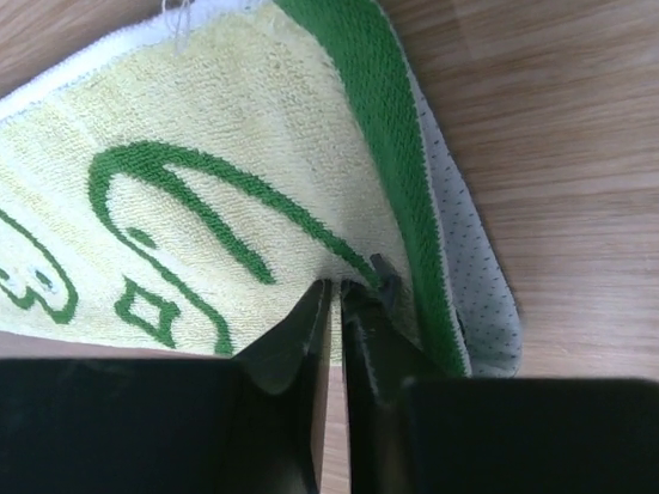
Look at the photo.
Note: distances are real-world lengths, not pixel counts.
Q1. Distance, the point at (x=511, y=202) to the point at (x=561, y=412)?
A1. 8.0 centimeters

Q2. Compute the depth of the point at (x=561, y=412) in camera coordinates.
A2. 3.2 centimeters

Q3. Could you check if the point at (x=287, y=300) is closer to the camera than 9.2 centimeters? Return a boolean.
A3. false

